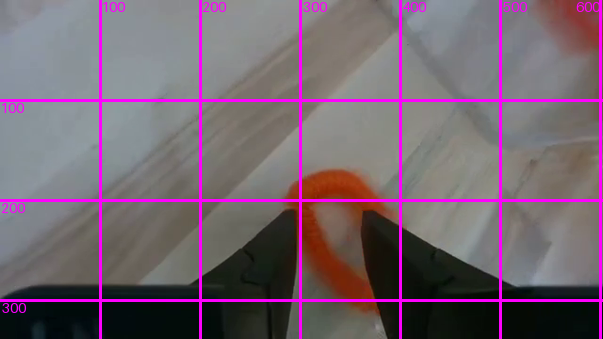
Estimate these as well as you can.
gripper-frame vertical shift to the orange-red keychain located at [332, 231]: 0.8cm down
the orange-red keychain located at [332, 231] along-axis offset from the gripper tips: 1.0cm
